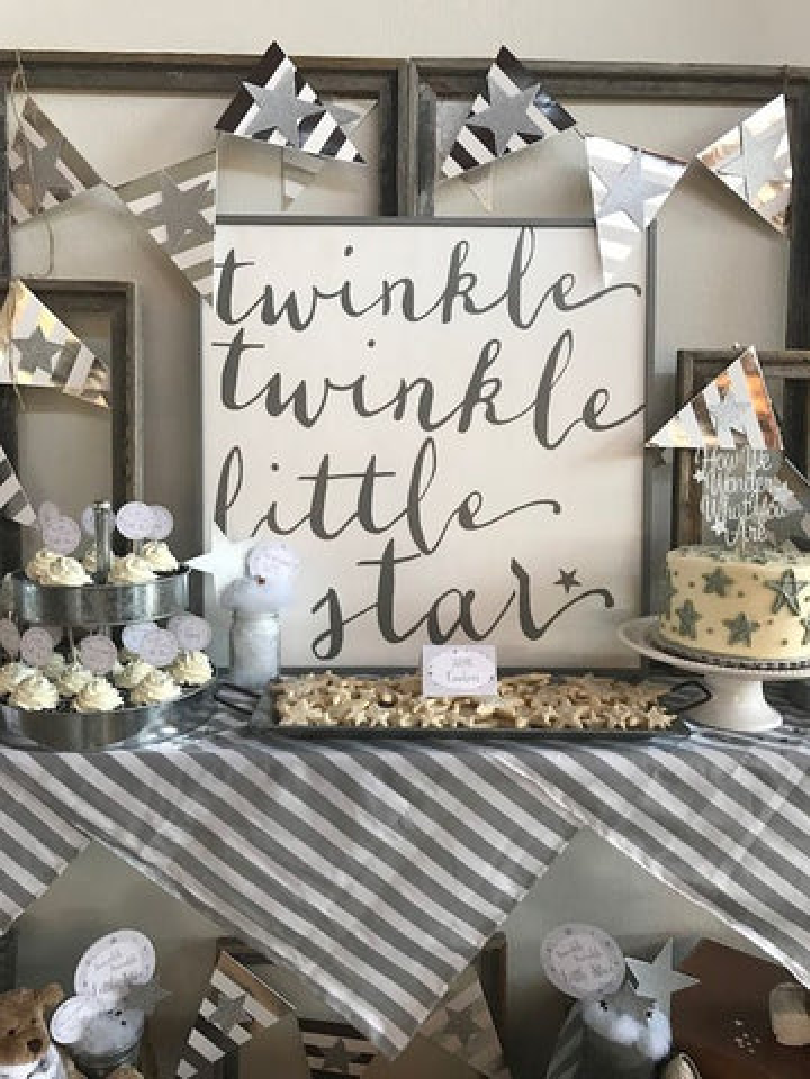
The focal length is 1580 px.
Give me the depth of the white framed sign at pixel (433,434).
1.75 metres.
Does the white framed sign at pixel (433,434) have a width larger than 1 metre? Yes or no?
No.
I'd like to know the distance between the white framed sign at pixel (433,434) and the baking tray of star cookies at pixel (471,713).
0.33 metres.
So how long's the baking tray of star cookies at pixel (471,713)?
0.43 metres.
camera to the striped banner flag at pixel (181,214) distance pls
1.73 metres.
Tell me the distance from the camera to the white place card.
1.62 metres.
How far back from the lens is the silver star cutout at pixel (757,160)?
1.74 metres.
